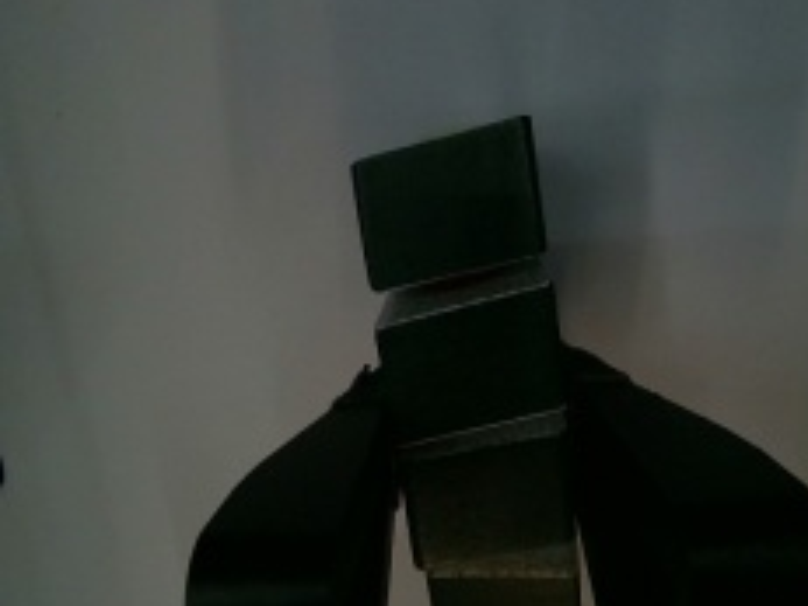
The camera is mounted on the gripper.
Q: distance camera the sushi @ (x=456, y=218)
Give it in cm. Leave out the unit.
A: 10.4
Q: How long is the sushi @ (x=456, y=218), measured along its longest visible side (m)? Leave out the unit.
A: 0.033
